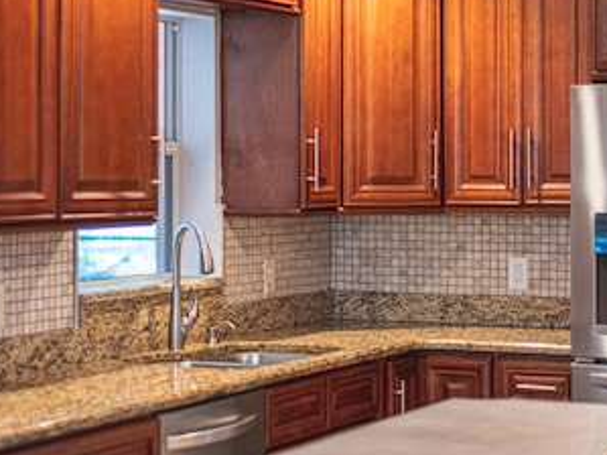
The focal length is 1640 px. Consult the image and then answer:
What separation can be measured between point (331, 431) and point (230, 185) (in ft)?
3.31

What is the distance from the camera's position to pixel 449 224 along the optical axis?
635 cm

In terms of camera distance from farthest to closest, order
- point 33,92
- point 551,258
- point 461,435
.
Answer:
1. point 551,258
2. point 33,92
3. point 461,435

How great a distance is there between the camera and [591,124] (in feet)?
17.4

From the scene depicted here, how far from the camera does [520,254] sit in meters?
6.26

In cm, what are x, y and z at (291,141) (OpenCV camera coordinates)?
(-4, -30, 569)

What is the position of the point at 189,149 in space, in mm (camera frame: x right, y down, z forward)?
(-403, -277, 5809)

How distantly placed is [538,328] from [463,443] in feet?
9.79

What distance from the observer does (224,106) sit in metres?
5.78

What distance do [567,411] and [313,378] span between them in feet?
4.88

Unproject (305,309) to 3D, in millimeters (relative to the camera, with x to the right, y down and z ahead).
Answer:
(8, 315, 6302)

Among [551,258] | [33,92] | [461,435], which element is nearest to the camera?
[461,435]

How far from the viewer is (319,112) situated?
5.74m

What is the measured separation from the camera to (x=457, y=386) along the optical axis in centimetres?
568

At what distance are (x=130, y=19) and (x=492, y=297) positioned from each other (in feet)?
7.14

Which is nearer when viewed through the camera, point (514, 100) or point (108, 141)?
point (108, 141)

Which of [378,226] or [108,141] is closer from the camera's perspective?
[108,141]

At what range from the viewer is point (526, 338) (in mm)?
5758

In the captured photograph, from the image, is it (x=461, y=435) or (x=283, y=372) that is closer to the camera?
(x=461, y=435)

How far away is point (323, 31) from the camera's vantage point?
5755mm

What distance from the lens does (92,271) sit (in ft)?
17.2

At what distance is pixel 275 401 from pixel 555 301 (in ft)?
5.41

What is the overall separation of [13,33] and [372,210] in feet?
6.47
